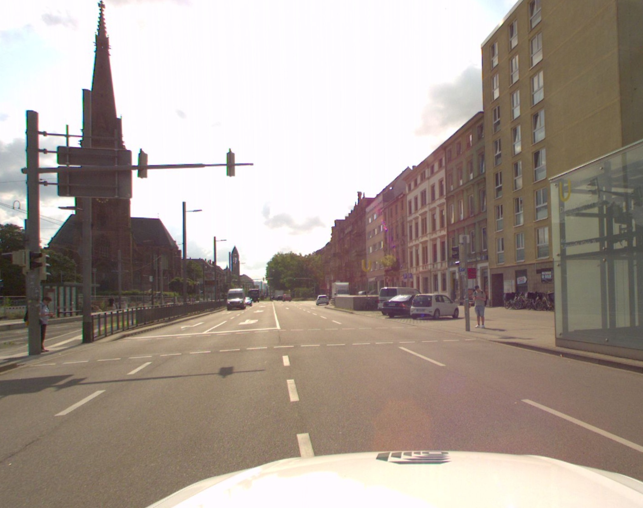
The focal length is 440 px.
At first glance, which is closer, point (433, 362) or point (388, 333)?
point (433, 362)

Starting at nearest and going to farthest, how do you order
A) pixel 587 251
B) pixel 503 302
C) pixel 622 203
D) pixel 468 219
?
pixel 622 203 < pixel 587 251 < pixel 503 302 < pixel 468 219

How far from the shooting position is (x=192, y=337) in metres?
17.3

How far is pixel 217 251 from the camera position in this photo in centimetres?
5862

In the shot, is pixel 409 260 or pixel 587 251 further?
pixel 409 260

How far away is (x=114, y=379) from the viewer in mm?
9006

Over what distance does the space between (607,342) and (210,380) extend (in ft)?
26.4

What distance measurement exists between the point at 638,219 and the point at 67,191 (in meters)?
16.3

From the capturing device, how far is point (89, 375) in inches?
382

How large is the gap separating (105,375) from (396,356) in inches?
231

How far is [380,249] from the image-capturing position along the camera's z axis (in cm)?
7710

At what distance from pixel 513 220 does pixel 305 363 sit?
28.4m

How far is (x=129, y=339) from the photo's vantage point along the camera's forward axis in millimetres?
18348

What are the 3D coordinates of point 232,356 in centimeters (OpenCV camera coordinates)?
(-201, 243, 1103)

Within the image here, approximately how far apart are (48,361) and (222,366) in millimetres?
5522

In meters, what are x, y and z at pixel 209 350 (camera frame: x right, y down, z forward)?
(-2.85, 2.59, 12.50)

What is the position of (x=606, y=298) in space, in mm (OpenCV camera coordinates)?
(6170, 922, 8527)

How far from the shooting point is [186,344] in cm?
1459

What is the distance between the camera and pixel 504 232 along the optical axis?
111ft

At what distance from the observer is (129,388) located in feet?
26.5

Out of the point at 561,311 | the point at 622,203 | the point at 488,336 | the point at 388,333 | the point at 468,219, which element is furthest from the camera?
the point at 468,219

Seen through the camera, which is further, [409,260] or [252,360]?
[409,260]

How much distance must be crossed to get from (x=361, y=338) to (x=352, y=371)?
5416 mm
